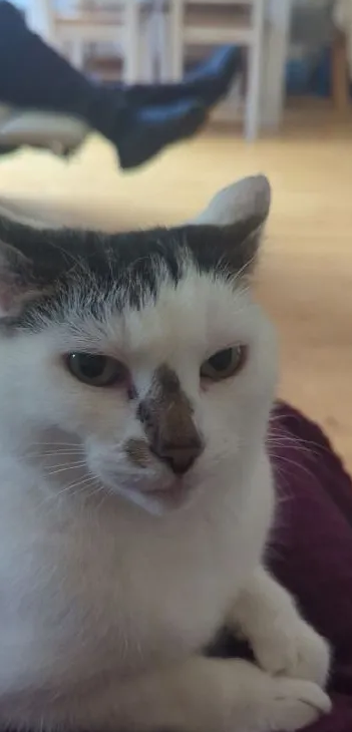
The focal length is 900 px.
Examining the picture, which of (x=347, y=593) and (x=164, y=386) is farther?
(x=347, y=593)

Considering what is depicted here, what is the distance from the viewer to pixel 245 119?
3.33 meters

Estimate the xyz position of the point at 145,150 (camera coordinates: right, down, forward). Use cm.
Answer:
(-7, -49, 206)

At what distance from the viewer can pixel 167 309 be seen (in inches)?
23.7

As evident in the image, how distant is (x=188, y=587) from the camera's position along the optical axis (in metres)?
0.70

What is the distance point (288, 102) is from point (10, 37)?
1.85 meters

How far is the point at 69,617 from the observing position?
0.67 meters

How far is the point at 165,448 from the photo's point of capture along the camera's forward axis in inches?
22.0

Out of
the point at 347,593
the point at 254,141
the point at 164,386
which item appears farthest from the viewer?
the point at 254,141

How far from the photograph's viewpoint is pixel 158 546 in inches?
26.7

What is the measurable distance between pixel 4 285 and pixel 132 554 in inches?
8.6

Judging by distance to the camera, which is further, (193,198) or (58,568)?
(193,198)

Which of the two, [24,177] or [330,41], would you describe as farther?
[330,41]

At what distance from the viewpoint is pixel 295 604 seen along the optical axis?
0.93m

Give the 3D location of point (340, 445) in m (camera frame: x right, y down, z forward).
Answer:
(0.28, 0.14, 1.54)

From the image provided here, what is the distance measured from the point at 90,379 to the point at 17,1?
11.5 ft

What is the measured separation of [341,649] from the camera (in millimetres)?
938

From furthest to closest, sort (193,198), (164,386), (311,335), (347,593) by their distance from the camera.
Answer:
(193,198) → (311,335) → (347,593) → (164,386)

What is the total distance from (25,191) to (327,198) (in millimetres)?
901

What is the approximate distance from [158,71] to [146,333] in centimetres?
304

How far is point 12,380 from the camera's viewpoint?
2.03ft

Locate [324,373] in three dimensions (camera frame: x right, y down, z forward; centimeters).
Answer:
(29, 1, 174)

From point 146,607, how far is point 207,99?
1.76 metres
